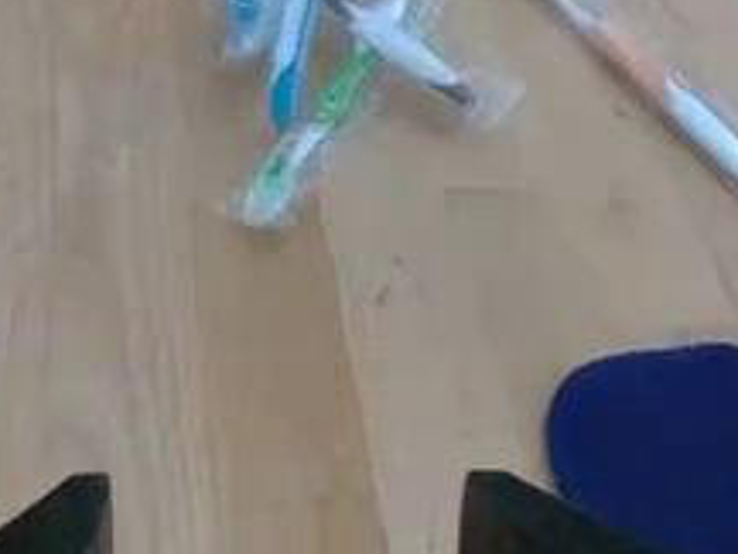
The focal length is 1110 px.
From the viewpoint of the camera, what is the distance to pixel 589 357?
1.218 feet

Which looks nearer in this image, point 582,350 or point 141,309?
point 141,309

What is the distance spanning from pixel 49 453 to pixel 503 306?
16.0 centimetres

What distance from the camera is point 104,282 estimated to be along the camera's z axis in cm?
34.6

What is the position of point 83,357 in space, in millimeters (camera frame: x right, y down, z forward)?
(-87, 24, 324)

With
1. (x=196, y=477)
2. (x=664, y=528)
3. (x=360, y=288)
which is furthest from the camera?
(x=360, y=288)

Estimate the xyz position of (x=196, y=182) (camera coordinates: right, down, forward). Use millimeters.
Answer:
(-62, -33, 390)

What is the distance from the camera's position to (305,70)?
1.463ft

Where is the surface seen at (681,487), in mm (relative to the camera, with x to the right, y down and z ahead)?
(88, 62, 338)

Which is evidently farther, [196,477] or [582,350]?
[582,350]

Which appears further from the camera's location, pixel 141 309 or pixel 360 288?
pixel 360 288

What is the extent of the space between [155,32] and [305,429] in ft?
0.660

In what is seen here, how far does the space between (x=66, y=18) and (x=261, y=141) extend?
0.104 m

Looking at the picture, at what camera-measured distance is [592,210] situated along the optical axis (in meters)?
0.425

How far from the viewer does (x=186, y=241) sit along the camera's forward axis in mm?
368

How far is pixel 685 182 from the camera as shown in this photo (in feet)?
1.474

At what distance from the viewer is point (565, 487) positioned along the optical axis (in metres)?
0.331

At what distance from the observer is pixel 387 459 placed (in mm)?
324

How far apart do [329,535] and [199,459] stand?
0.042m

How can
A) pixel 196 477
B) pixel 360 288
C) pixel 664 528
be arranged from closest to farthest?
pixel 196 477 → pixel 664 528 → pixel 360 288

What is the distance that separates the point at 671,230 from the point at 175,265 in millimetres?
184

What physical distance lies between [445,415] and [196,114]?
0.508 feet

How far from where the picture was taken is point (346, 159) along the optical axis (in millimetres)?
416
